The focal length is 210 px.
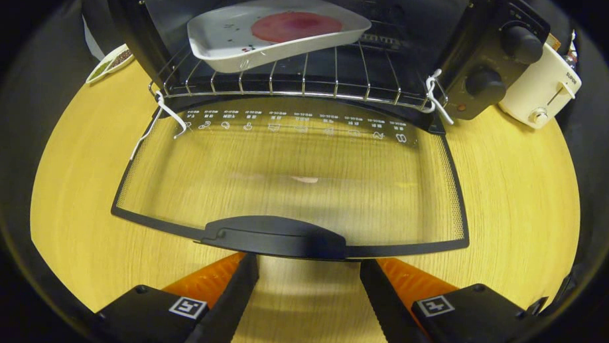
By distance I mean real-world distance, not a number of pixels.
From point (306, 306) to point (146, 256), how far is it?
0.150 m

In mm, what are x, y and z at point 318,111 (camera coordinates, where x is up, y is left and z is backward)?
(70, -14, -210)

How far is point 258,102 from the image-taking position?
0.219 meters

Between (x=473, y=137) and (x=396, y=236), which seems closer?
(x=396, y=236)

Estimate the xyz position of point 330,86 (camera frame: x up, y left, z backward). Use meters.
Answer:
(0.081, -0.021, -0.163)

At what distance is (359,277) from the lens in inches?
5.25

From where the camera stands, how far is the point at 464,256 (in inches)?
5.04

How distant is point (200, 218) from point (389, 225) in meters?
0.152

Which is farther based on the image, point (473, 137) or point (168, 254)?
point (473, 137)

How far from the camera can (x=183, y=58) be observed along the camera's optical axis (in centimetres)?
16.0

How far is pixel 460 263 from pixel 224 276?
0.178 meters

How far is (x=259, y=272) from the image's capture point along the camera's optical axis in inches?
5.45

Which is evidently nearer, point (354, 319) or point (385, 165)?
point (354, 319)

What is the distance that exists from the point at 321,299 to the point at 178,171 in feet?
0.583

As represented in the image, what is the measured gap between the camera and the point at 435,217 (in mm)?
152

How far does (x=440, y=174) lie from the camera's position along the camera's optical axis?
0.560 ft

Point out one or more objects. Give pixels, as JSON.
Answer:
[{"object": "white pop-up toaster", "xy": [542, 89]}, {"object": "small plate", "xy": [109, 60]}, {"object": "wooden table", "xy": [81, 203]}, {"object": "wire rack", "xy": [306, 79]}, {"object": "black toaster oven", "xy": [479, 49]}, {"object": "white dish", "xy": [273, 32]}]

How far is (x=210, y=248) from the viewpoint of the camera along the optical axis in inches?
5.77
